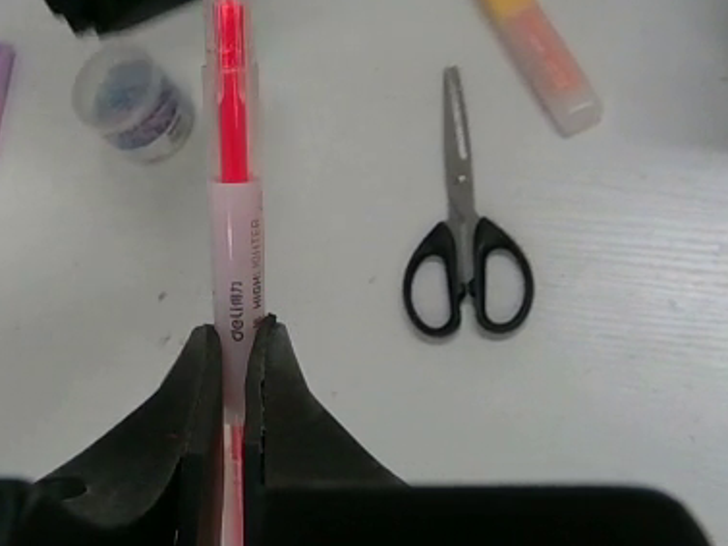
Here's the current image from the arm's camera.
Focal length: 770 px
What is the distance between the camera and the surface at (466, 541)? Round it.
0.03 metres.
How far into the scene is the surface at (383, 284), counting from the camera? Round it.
0.41 metres from the camera.
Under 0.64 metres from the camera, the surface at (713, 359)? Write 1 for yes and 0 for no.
1
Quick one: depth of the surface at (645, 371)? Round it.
Roughly 0.37 metres from the viewpoint.
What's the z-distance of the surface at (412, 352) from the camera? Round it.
About 0.40 metres from the camera.
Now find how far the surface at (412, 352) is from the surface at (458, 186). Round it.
Around 0.09 metres, point to point.
